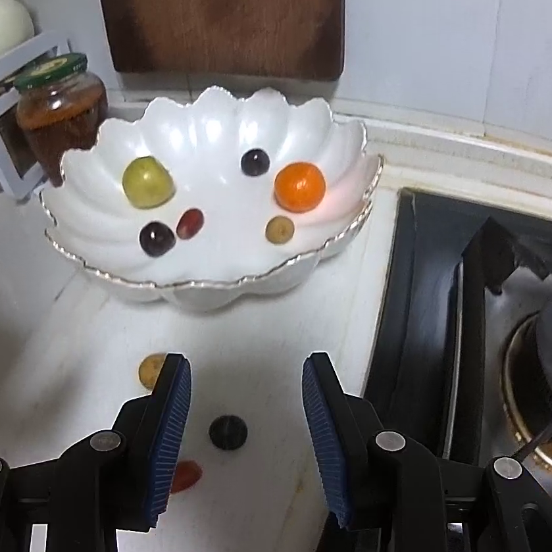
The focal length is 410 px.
1. Would a leftward swipe starting at the gas stove at 530,308, as seen by the camera, head toward the green fruit at 147,181?
A. yes B. no
A
2. Going sideways from the right border of the picture to the green fruit at 147,181, would the path cross the gas stove at 530,308's horizontal position?
A. yes B. no
A
3. Suppose the picture is rotated 270 degrees counterclockwise. Is the green-lidded jar at 62,106 then in the bottom or top half?
A. bottom B. top
B
4. To push the green-lidded jar at 62,106 off the nearer of the photo's left and right edges, which side of it do I poke, right or left?
A. right B. left
A
